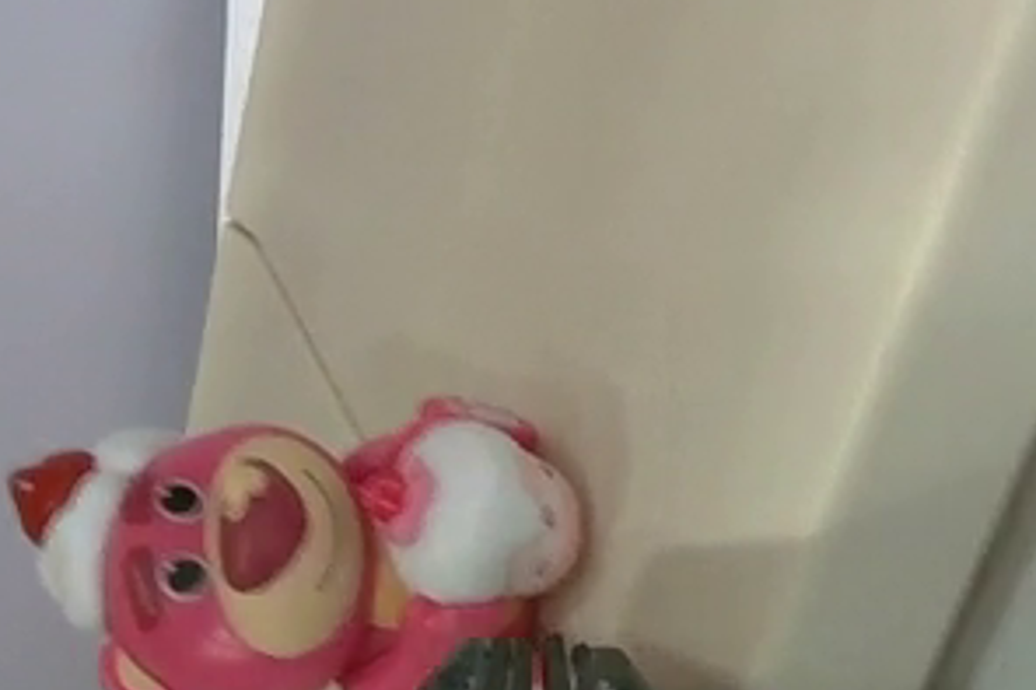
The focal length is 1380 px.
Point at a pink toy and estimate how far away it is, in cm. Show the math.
Pixel: (246, 565)
Endpoints: (53, 593), (579, 539)
Apparent span = sqrt((579 - 53)^2 + (593 - 539)^2) = 529 px
Physical span ≈ 6.3 cm
Distance from the camera = focal length * physical span / apparent span = 1380 * 6.3 / 529 = 16.4 cm
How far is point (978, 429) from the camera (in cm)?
13.7
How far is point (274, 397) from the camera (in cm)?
30.3
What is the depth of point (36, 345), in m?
0.469
